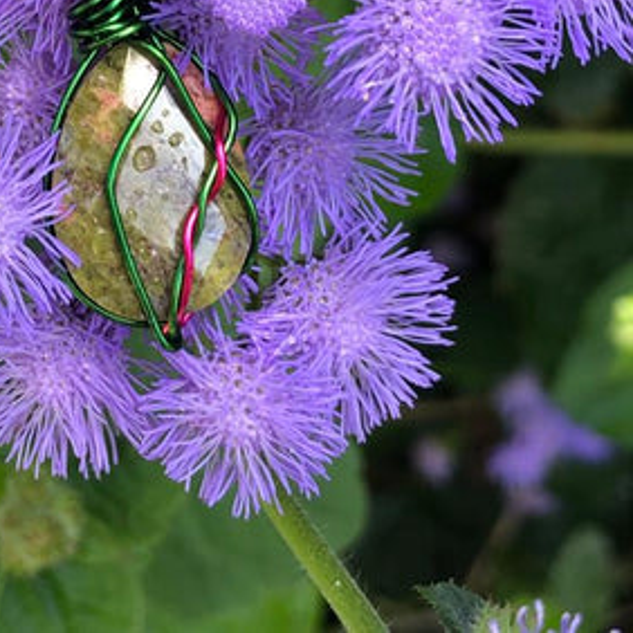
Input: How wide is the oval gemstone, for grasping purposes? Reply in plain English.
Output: Approximately 1.3 centimeters.
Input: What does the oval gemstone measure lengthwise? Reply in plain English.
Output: It measures roughly 2.0 centimeters.
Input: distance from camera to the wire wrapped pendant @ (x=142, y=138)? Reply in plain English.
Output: The depth is 17.0 centimeters.
